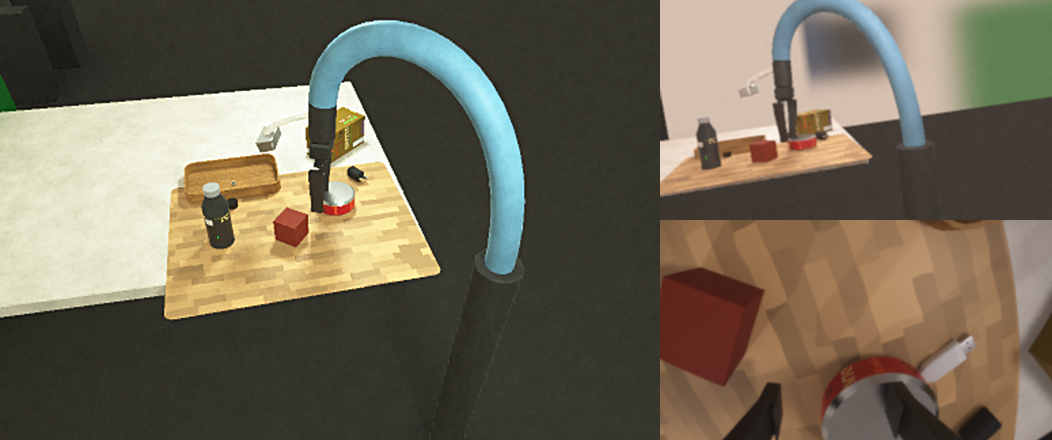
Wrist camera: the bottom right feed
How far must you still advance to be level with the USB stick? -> 2.7 centimetres
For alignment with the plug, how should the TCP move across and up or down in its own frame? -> right by 13.1 centimetres, then down by 5.4 centimetres
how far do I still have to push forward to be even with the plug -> 1.1 centimetres
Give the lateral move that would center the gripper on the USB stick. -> right by 8.6 centimetres
